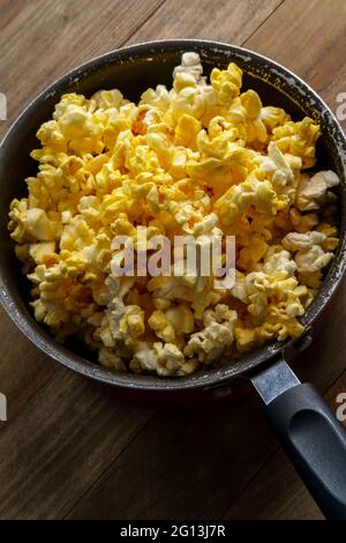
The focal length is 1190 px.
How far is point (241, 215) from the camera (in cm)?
62.1
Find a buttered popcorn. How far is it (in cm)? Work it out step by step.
Location: (171, 196)
Endpoints: (16, 254), (337, 183)
Apparent span = sqrt((337 - 16)**2 + (254 - 183)**2) = 329 px
Actual span ~ 17.5 cm
Depth = focal length * actual span / apparent span = 1190 * 17.5 / 329 = 63.3 cm
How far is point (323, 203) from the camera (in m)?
0.651
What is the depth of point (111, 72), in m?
0.670
